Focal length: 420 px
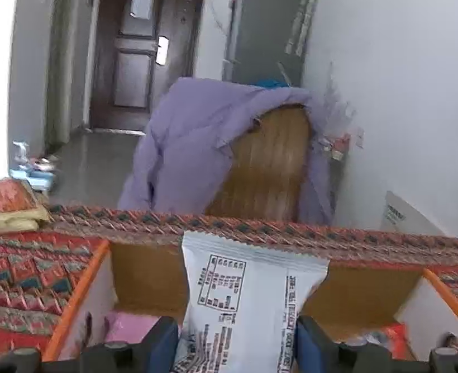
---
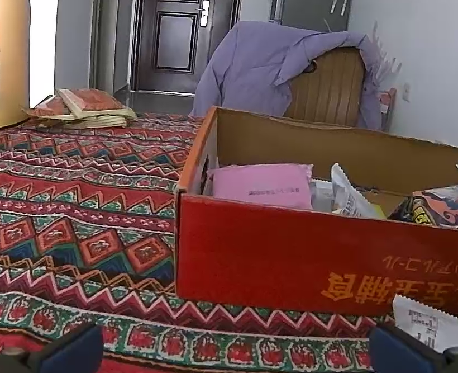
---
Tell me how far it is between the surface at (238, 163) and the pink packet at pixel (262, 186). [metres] 0.19
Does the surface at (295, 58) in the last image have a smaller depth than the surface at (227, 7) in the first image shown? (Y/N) Y
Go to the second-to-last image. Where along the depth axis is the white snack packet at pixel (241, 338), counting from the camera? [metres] 0.14
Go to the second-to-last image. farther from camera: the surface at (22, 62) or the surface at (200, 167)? surface at (22, 62)
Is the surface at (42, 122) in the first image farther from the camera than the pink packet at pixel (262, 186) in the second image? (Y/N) Y
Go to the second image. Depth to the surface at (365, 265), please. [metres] 0.22
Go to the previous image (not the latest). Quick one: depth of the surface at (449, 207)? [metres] 1.18
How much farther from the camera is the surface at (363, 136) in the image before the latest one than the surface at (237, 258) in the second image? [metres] 1.65
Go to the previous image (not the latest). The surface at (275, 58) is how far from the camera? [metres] 2.95
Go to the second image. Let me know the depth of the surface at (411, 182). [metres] 0.44
